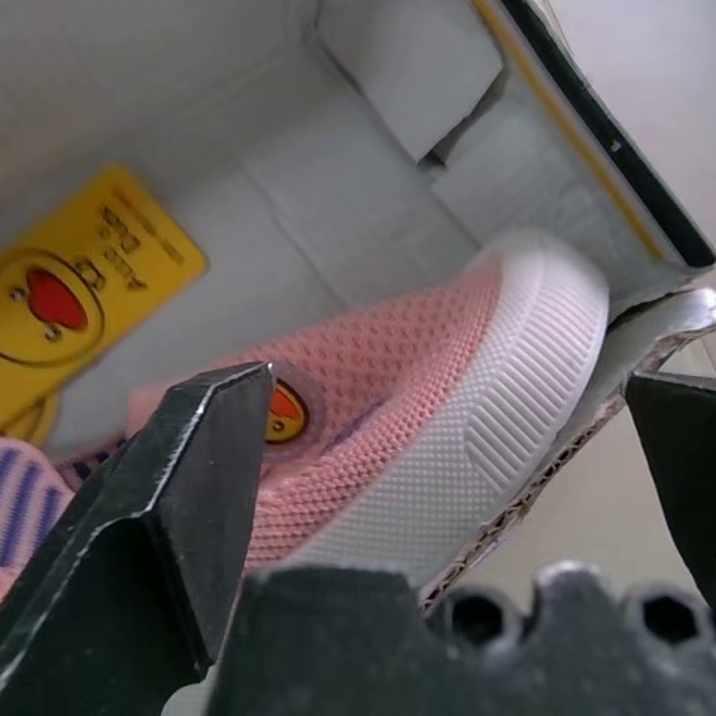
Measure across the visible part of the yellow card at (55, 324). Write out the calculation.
Real span ≈ 3.8 cm
Endpoints: (3, 255), (85, 364)
Span in pixels = √((85 - 3)² + (364 - 255)²) = 136 px
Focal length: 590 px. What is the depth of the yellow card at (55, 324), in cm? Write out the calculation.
Depth = focal length × real span / span in pixels = 590 × 3.8 / 136 = 16.5 cm
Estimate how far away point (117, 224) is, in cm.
16.9
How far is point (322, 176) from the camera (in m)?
0.18
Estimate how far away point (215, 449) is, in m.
0.07
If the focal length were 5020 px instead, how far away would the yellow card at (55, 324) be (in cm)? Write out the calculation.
Depth = focal length × real span / span in pixels = 5020 × 3.8 / 136 = 140.3 cm
